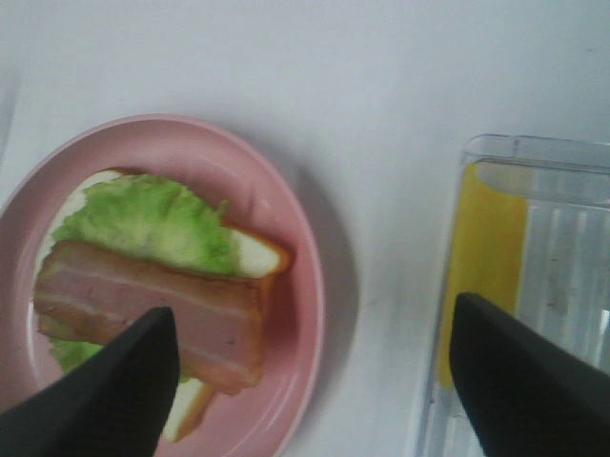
Check: point (141, 174) nearer than 400 mm to camera? yes
Could you figure out which of point (498, 156) and point (399, 224) is farther away? The farther one is point (399, 224).
Find the distance between point (243, 365) and the camera. The camera is 219 mm from point (243, 365).
Can you tell me which is farther away, point (82, 107) or point (424, 146)? Point (82, 107) is the farther one.
If you stretched a string from point (243, 365) straight to point (454, 432), how long would it be? Just about 105 mm.
Point (454, 432) is how far from the camera? It's roughly 228 mm from the lens.
Roughly how far is point (424, 146) from point (498, 156) in the actual scene? Somewhere around 57 mm.
